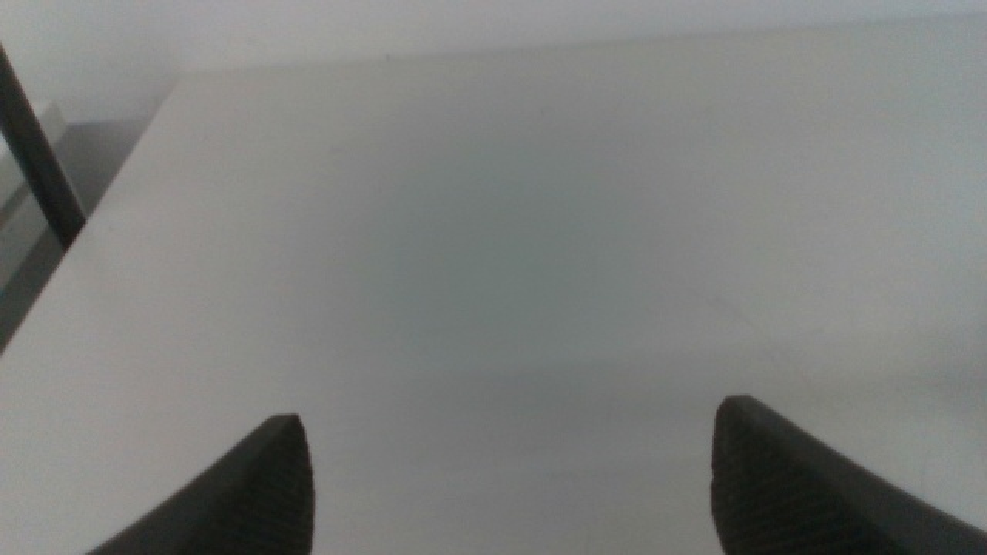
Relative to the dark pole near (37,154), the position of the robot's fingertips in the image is lower.
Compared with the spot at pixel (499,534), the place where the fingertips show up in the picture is higher.
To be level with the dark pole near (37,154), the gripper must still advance 29.8 cm.
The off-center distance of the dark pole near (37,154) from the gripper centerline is 26.0 cm left.
